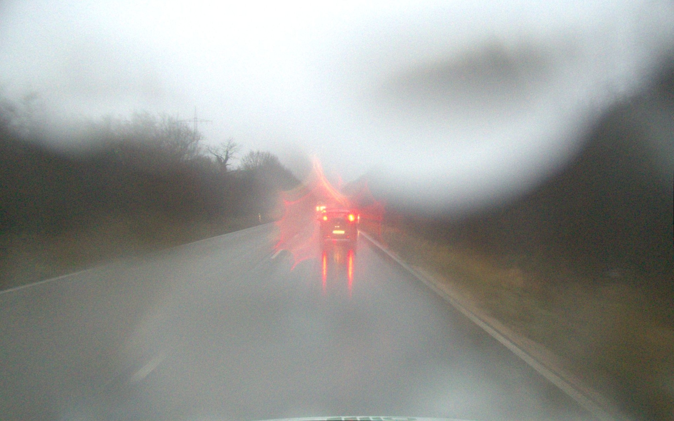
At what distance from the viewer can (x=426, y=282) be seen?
12116mm

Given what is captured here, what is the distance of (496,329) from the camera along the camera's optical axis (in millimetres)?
7525

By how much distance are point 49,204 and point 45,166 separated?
129 centimetres

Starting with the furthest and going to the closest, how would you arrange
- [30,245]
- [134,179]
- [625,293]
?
[134,179]
[30,245]
[625,293]

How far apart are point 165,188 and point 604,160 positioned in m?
24.4

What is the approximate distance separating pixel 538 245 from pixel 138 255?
515 inches

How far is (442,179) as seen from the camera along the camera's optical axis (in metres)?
32.6

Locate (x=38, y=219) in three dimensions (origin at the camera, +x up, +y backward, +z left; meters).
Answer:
(-0.39, -18.86, 10.13)

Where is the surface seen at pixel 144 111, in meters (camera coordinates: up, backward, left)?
(5.18, -32.24, 11.24)

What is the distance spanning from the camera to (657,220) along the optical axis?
1230 centimetres

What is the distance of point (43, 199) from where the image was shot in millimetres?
19394

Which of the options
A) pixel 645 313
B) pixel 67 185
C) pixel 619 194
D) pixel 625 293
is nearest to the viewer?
pixel 645 313

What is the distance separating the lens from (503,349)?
22.0 feet

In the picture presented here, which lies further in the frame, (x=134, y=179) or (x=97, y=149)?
(x=134, y=179)

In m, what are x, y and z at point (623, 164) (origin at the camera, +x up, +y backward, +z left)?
(1.07, -14.99, -7.43)

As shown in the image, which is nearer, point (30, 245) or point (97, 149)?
point (30, 245)

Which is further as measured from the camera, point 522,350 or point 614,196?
point 614,196

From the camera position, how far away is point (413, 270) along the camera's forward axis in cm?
1415

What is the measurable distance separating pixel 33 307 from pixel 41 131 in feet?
43.6

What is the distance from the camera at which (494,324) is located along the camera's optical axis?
7.90 metres

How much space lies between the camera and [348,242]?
24211mm

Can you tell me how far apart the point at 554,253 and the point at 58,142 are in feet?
62.9

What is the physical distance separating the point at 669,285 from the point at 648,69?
15.2 ft
